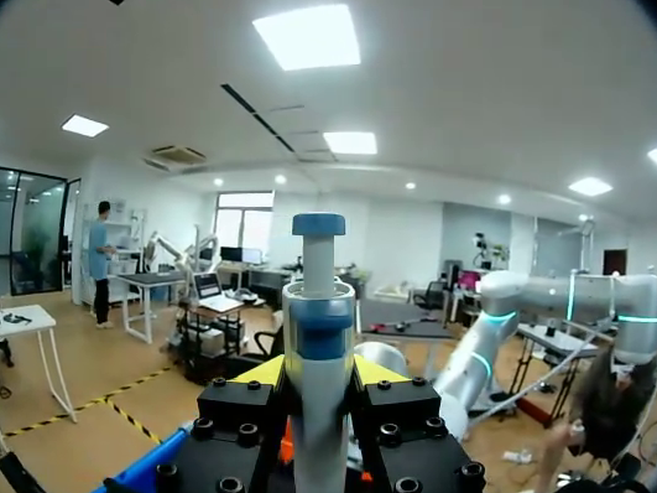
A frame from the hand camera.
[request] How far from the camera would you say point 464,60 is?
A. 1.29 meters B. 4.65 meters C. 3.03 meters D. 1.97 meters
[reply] A.
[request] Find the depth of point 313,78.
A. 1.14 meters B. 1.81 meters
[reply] B.
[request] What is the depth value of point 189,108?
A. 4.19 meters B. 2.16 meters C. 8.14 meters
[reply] B.
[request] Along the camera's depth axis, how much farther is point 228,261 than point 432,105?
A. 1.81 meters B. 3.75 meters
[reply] B.
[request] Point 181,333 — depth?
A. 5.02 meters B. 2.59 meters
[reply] B.
